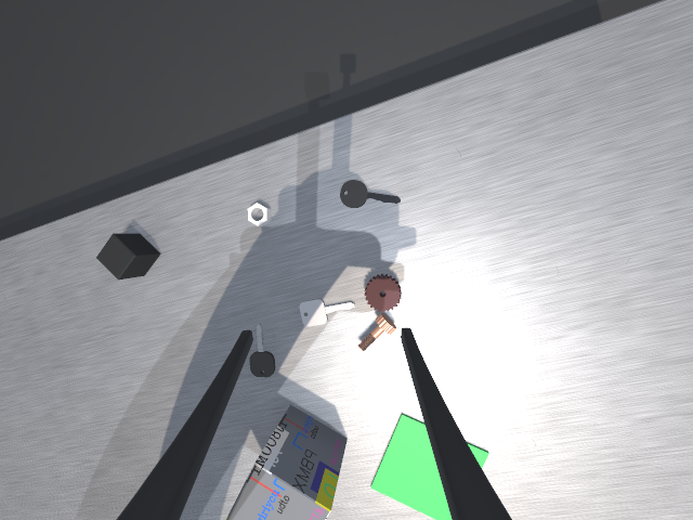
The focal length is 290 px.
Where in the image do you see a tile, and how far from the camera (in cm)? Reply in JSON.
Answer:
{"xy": [415, 470], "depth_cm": 27.4}

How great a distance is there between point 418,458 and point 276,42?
1100 millimetres

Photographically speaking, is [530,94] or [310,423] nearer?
[530,94]

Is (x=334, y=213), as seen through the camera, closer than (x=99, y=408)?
Yes

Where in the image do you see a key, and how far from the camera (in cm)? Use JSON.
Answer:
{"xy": [319, 311], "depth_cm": 27.6}

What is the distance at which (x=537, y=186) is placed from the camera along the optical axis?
241 mm

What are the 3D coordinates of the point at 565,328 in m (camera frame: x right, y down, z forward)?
(0.188, 0.059, 0.246)

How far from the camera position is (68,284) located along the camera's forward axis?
325 mm

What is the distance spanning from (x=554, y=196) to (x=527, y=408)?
7.34 inches

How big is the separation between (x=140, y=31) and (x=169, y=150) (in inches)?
15.71

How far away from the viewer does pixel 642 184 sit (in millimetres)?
228

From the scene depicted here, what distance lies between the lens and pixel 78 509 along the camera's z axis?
34.8cm

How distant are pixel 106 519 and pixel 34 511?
0.353ft

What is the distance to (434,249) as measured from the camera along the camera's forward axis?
0.258m

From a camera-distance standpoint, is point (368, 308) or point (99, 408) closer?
point (368, 308)

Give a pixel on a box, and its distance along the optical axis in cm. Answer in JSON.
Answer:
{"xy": [292, 472], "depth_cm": 22.3}

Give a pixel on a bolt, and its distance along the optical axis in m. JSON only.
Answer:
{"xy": [377, 330], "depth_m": 0.259}

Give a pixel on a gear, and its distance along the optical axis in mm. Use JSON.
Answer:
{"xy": [382, 299], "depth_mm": 253}

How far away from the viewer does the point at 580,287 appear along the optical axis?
0.241m

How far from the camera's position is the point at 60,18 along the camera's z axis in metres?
1.006

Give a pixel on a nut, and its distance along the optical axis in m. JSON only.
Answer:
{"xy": [253, 215], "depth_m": 0.278}

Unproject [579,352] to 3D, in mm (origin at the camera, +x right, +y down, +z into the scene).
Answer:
(199, 79, 245)

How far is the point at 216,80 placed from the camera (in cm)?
93.2
